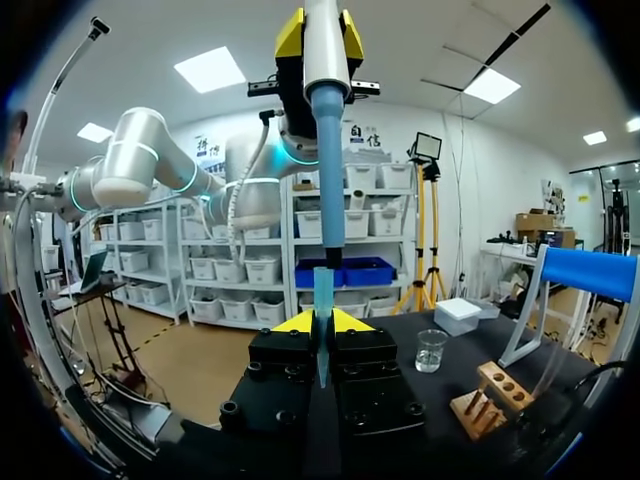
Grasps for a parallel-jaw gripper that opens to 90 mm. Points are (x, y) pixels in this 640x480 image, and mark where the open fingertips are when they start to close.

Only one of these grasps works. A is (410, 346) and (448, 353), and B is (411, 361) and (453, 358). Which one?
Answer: A

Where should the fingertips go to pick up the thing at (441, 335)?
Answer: [[411, 346], [449, 349]]

